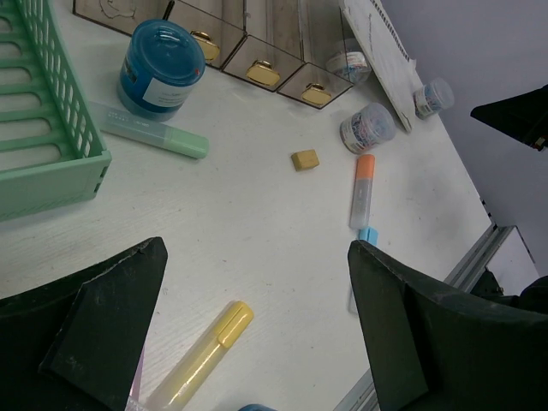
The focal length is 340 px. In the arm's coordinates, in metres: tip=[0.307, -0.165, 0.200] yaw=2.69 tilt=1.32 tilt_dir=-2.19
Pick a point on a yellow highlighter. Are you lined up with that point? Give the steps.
Yellow highlighter: at (185, 378)
Where the gripper would land, going straight down: (147, 294)
Gap right in the picture ≈ 0.037 m
Gap up in the picture ≈ -0.068 m
Picture right, in the arm's axes = (cos(yaw), sin(yaw)) = (cos(2.69), sin(2.69)) = (-0.900, 0.436)
Picture up, in the arm's axes = (-sin(yaw), cos(yaw)) = (-0.436, -0.900)
Move = gap right × picture right + gap up × picture up = 0.037 × (-0.900, 0.436) + (-0.068) × (-0.436, -0.900) = (-0.004, 0.077) m
Goal = tip + move = (0.307, -0.165) + (-0.004, 0.077) = (0.303, -0.088) m
Length of the move = √((-0.004)² + 0.077²) = 0.077 m
Lined up (within 0.02 m)? 0.077 ≥ 0.02, so no
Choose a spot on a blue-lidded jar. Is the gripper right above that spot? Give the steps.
Blue-lidded jar: at (164, 63)
Where the gripper would land, going straight down: (147, 294)
Gap right in the picture ≈ -0.031 m, ignoring height (the point only appears right of the landing spot because of the viewpoint)
Gap up in the picture ≈ 0.178 m
Picture right, in the arm's axes = (cos(yaw), sin(yaw)) = (cos(2.69), sin(2.69)) = (-0.900, 0.436)
Picture up, in the arm's axes = (-sin(yaw), cos(yaw)) = (-0.436, -0.900)
Move = gap right × picture right + gap up × picture up = -0.031 × (-0.900, 0.436) + 0.178 × (-0.436, -0.900) = (-0.050, -0.174) m
Goal = tip + move = (0.307, -0.165) + (-0.050, -0.174) = (0.257, -0.339) m
Length of the move = √((-0.050)² + (-0.174)²) = 0.181 m
Lined up (within 0.02 m)? 0.181 ≥ 0.02, so no
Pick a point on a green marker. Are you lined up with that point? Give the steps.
Green marker: at (121, 123)
Where the gripper would land, going straight down: (147, 294)
Gap right in the picture ≈ -0.050 m
Gap up in the picture ≈ 0.147 m
Picture right, in the arm's axes = (cos(yaw), sin(yaw)) = (cos(2.69), sin(2.69)) = (-0.900, 0.436)
Picture up, in the arm's axes = (-sin(yaw), cos(yaw)) = (-0.436, -0.900)
Move = gap right × picture right + gap up × picture up = -0.050 × (-0.900, 0.436) + 0.147 × (-0.436, -0.900) = (-0.019, -0.154) m
Goal = tip + move = (0.307, -0.165) + (-0.019, -0.154) = (0.288, -0.319) m
Length of the move = √((-0.019)² + (-0.154)²) = 0.155 m
Lined up (within 0.02 m)? 0.155 ≥ 0.02, so no
